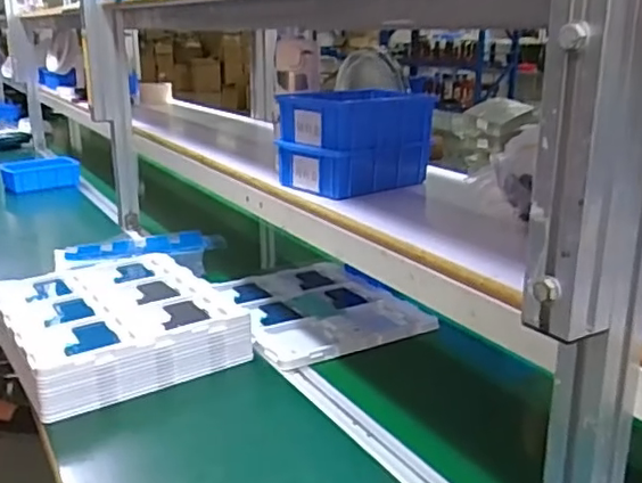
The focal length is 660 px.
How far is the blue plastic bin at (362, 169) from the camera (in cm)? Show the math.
Opposite edges: (277, 168), (427, 170)
True span ~ 20.4 cm
Apparent span = sqrt((427 - 277)**2 + (170 - 168)**2) = 150 px
Depth = focal length * true span / apparent span = 660 * 20.4 / 150 = 89.8 cm
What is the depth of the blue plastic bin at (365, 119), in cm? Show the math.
Opposite edges: (279, 124), (432, 116)
True span ~ 20.5 cm
Apparent span = sqrt((432 - 279)**2 + (124 - 116)**2) = 153 px
Depth = focal length * true span / apparent span = 660 * 20.5 / 153 = 88.4 cm
